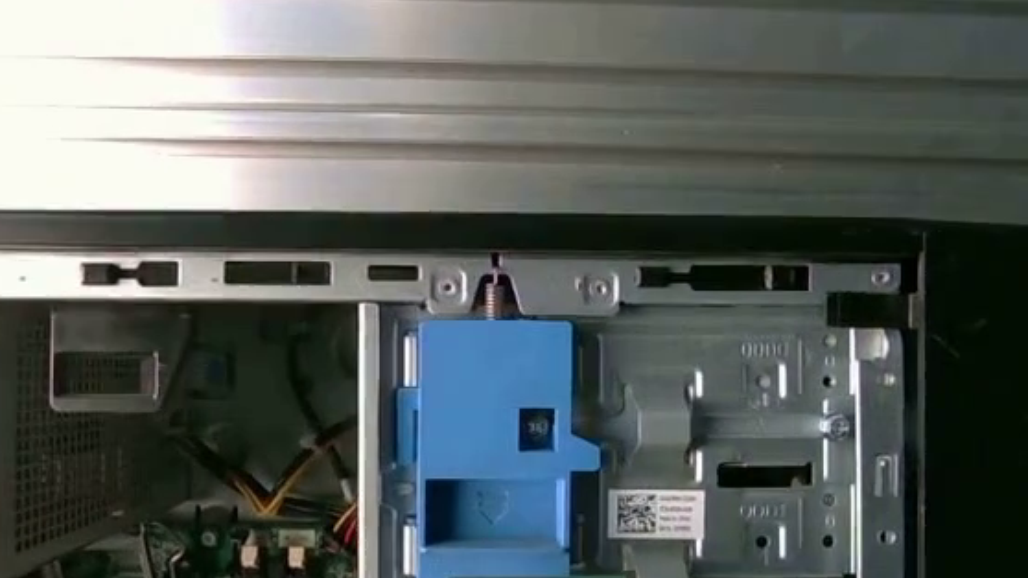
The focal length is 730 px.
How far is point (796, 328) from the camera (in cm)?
19.5
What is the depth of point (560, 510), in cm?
18.7
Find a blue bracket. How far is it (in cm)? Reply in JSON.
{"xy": [485, 437], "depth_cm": 18.3}
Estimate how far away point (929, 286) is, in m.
0.183
